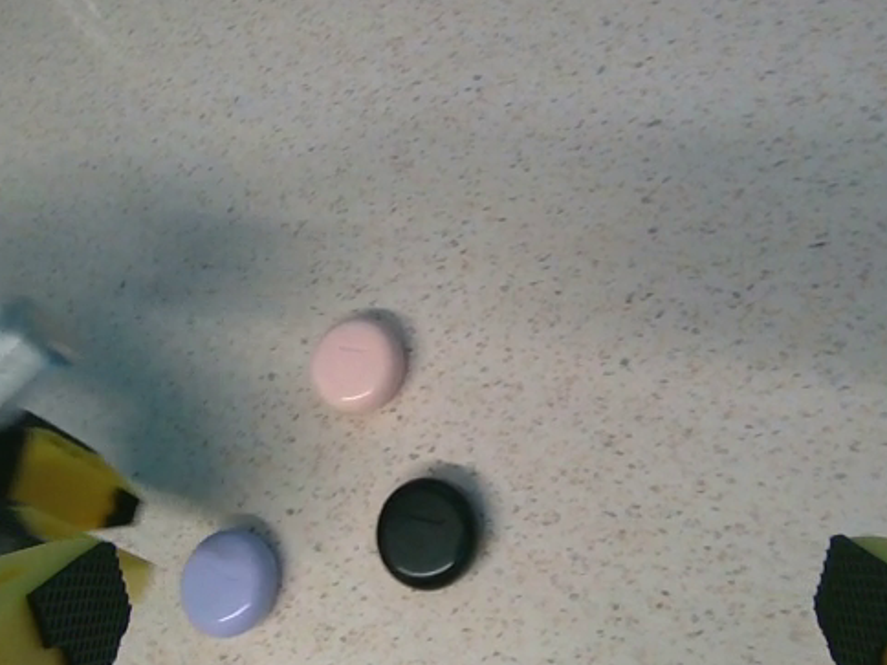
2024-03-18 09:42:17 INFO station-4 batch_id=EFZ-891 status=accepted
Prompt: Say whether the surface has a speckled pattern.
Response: Yes, it is speckled.

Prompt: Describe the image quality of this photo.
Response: The picture is slightly soft and grainy, with uneven lighting and blur at the left edge.

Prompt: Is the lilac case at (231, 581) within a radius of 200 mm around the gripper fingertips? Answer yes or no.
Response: No

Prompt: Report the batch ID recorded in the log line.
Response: The batch ID is EFZ-891.

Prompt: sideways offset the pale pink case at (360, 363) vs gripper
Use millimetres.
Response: Left: 51 mm

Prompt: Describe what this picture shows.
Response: Three small rounded objects, one pale pink, one black and one lilac, sit on a light speckled surface, with yellow and black gripper parts at the edges.

